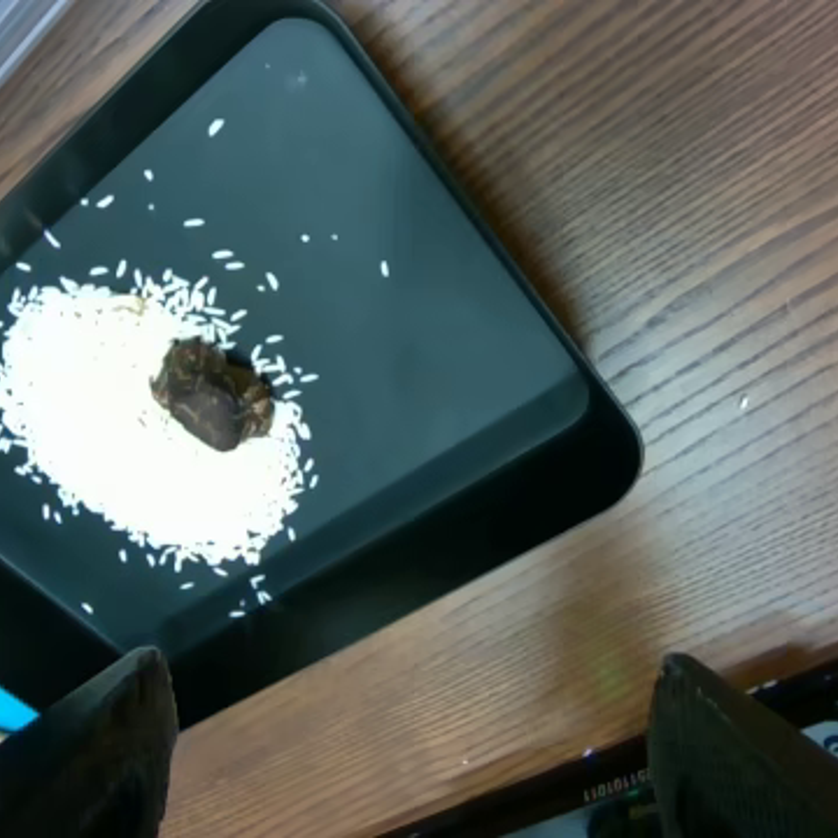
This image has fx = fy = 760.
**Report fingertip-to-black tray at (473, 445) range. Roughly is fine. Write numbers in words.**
Eight inches.

